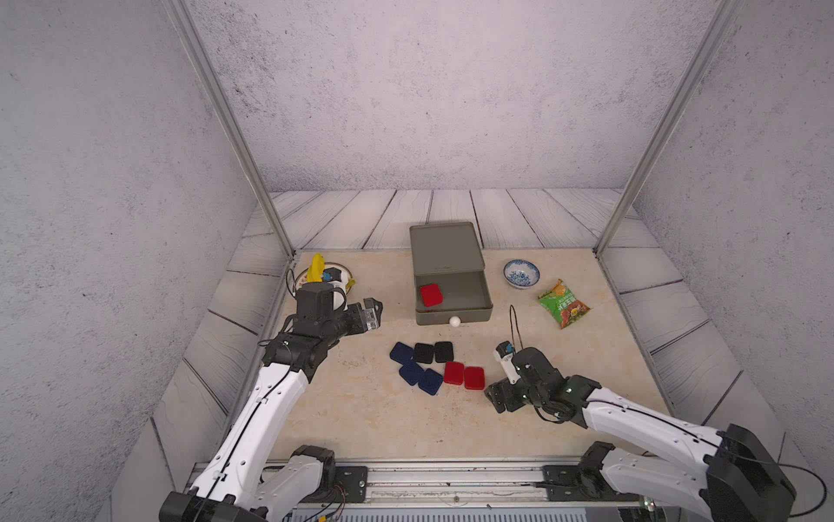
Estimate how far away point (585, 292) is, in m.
1.111
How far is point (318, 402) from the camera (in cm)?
87.9
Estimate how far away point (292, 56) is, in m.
0.792
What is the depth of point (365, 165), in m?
1.018
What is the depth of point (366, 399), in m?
0.882
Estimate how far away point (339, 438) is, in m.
0.817
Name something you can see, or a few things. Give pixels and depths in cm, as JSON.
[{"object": "green snack packet", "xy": [560, 301], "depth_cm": 101.2}, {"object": "blue white ceramic bowl", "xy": [522, 275], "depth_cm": 113.8}]
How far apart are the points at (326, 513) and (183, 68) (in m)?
1.038
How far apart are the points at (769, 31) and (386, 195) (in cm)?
94.9
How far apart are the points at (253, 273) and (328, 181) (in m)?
0.375
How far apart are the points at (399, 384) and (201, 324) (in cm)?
51.4
